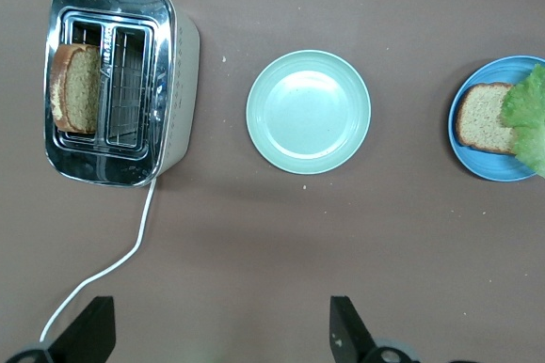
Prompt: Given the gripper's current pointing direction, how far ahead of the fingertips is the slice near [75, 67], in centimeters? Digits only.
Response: 25.8

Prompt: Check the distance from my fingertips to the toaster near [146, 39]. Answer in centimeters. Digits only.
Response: 34.8

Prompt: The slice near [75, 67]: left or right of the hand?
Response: left

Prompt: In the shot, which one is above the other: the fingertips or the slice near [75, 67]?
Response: the slice near [75, 67]

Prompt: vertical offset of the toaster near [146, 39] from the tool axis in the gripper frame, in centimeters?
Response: up by 18.6

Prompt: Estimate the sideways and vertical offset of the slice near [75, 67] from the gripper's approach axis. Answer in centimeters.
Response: left by 18.3; up by 15.1

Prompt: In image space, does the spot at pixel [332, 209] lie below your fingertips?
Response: no

